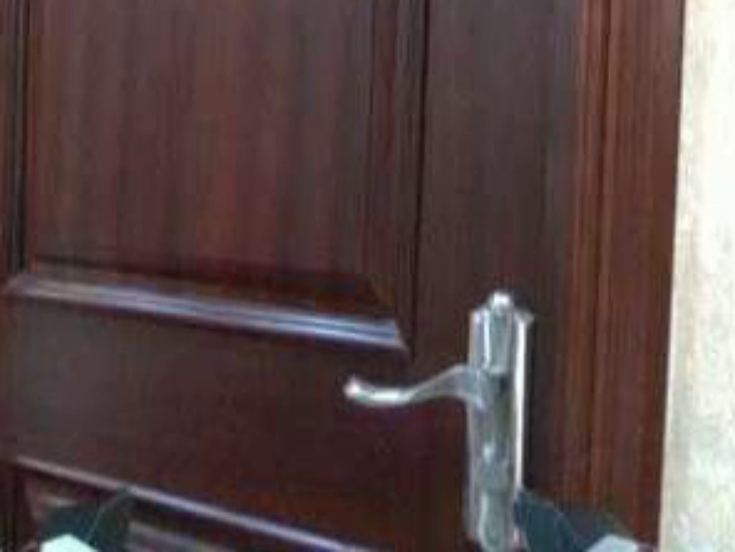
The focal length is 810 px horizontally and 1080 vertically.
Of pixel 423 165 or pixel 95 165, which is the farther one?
pixel 95 165

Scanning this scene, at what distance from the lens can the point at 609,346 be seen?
1.547 feet

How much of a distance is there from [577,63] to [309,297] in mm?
278

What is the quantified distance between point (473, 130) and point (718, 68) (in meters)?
0.187

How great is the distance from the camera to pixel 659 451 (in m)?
0.470

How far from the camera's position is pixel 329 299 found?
2.179ft

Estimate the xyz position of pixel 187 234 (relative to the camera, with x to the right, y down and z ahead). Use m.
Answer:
(-0.163, -0.028, 0.714)

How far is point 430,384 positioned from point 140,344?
0.972 ft

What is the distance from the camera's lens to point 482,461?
611 millimetres

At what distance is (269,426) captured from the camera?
689 mm

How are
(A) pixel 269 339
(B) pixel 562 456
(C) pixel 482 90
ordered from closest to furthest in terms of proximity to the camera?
(B) pixel 562 456 < (C) pixel 482 90 < (A) pixel 269 339

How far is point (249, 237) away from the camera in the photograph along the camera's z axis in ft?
2.262

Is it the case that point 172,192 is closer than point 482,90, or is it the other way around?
point 482,90

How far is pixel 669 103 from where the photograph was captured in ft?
1.496

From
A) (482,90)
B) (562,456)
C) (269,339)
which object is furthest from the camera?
(269,339)

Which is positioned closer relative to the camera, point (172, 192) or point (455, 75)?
point (455, 75)

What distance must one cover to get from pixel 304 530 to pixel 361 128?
0.256 m

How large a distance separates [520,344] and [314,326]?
0.170 metres

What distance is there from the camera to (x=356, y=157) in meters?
0.649

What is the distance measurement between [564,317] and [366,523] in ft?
0.817

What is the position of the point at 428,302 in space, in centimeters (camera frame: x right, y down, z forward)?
(4.5, 1.5, 63.1)

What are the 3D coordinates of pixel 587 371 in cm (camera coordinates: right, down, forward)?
(12.4, 4.1, 47.9)

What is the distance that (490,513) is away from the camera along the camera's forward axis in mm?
612
